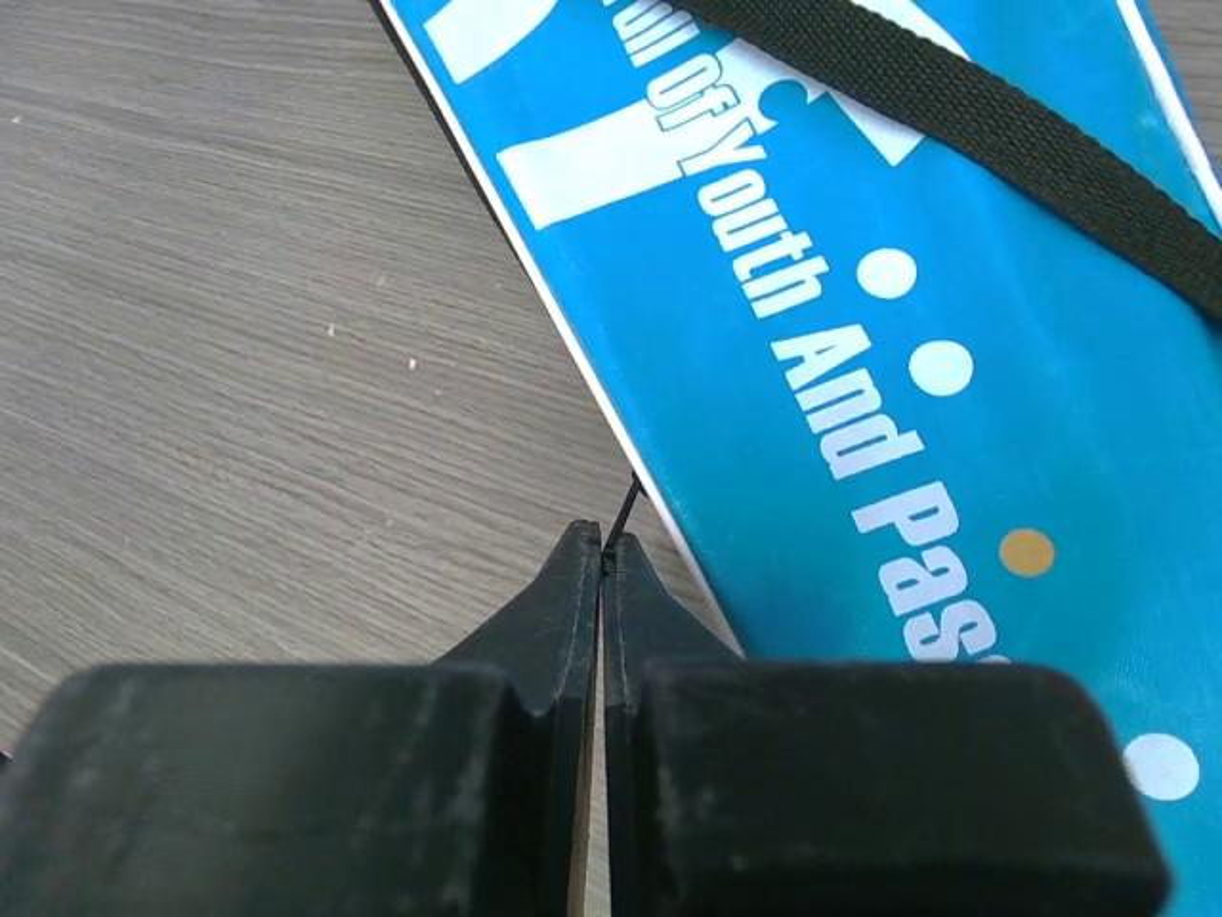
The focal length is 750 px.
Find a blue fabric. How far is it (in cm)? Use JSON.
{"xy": [1066, 430], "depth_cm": 14.8}
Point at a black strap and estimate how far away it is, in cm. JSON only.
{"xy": [863, 56], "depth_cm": 16.8}
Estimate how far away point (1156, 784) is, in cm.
13.5
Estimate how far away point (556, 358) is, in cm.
21.8
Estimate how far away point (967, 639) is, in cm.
14.5
